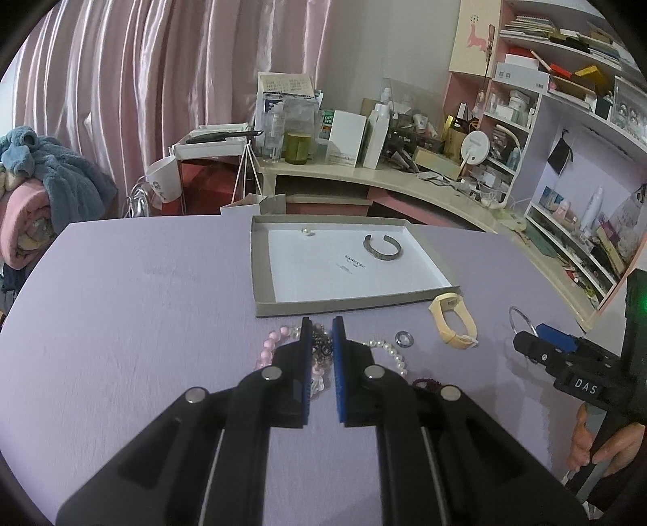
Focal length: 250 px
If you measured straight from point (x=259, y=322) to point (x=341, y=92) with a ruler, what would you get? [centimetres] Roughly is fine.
106 centimetres
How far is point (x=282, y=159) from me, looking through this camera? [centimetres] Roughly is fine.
74 centimetres
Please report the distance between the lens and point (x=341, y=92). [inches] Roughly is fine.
36 inches
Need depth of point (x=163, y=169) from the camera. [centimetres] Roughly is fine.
50 centimetres
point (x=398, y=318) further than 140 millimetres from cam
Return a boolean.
True
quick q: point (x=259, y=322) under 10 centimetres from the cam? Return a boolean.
False
